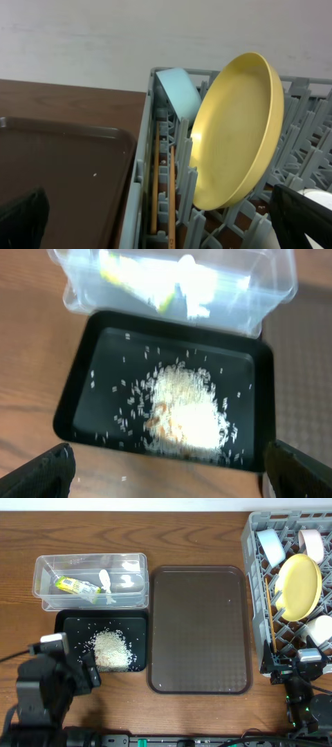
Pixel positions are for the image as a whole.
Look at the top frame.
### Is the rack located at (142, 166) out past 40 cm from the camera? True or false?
False.

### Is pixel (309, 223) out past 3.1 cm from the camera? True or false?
True.

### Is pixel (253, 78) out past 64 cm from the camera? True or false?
False.

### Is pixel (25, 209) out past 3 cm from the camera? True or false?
True.

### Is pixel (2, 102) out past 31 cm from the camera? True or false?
True.

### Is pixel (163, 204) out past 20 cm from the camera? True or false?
True.

